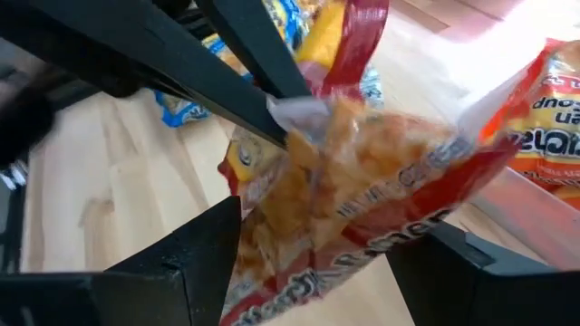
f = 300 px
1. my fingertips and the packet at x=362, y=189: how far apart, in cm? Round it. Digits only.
4
